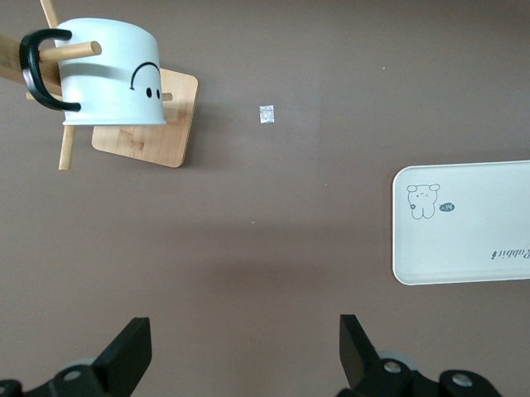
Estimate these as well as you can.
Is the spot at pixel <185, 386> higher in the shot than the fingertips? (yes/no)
No
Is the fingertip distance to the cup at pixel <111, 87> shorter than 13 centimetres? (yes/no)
No
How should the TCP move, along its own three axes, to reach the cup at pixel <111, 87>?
Left 11.7 centimetres, up 14.7 centimetres, forward 10.7 centimetres
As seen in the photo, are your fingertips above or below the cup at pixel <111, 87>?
Below
